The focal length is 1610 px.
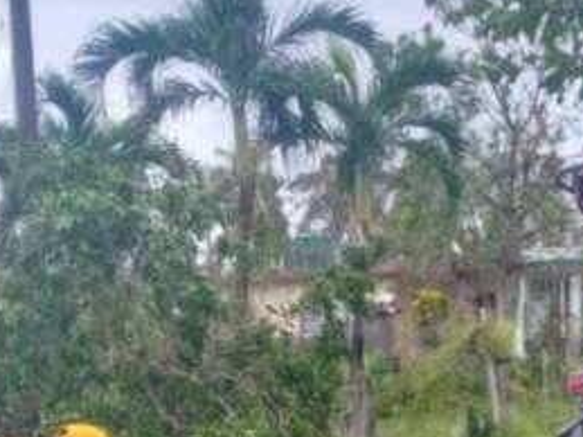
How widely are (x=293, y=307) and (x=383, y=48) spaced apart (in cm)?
410

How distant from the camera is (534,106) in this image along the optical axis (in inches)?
1059

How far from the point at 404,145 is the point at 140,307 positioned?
235 inches

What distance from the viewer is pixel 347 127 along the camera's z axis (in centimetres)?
1679

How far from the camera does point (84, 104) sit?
16762 mm

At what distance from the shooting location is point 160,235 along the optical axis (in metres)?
12.3

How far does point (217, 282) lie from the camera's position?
13.5 meters

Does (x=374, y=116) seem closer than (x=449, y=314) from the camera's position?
Yes

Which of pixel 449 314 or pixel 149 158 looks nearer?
pixel 149 158

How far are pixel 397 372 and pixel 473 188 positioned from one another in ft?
17.0

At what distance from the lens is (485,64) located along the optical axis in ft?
23.1

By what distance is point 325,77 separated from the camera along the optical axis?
1678 centimetres

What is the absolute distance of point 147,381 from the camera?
481 inches

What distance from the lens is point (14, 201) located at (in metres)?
12.8

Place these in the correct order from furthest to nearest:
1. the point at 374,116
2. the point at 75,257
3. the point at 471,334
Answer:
the point at 471,334
the point at 374,116
the point at 75,257

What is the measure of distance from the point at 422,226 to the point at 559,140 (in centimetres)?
297

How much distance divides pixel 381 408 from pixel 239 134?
686cm

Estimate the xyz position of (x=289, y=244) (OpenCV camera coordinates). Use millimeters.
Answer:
(-22, 316, 19708)

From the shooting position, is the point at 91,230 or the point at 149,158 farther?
the point at 149,158

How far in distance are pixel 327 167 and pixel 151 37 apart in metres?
2.35

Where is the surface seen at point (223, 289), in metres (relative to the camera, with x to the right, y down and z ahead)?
(-0.56, 0.60, 13.65)

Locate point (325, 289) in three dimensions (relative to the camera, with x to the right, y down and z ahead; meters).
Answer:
(0.30, 0.63, 14.41)

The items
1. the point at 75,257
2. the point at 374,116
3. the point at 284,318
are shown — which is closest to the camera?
the point at 75,257
